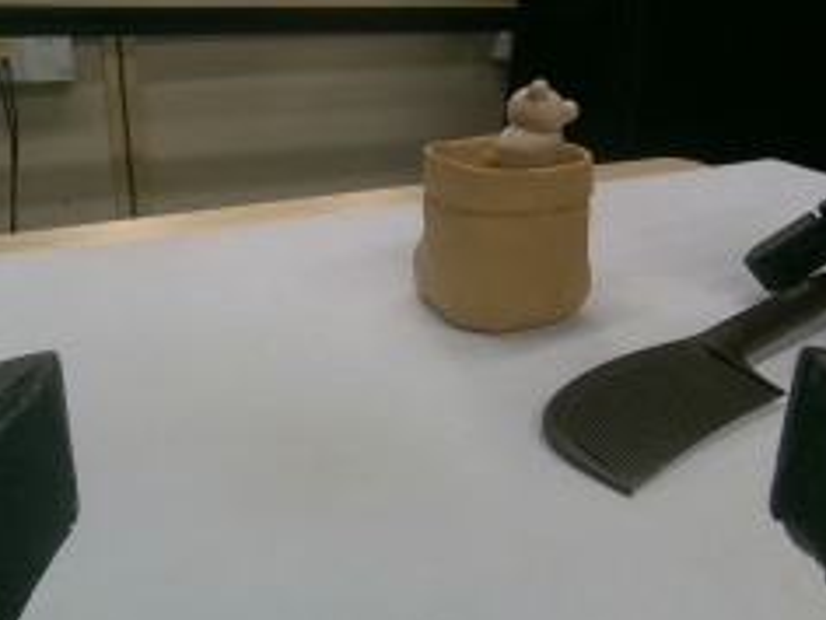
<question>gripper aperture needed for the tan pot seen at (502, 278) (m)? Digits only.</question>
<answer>0.07</answer>
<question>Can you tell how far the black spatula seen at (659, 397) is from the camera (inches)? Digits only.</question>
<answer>12</answer>
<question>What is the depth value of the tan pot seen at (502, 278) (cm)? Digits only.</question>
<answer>34</answer>
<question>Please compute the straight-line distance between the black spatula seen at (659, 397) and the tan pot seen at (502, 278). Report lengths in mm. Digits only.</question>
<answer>85</answer>
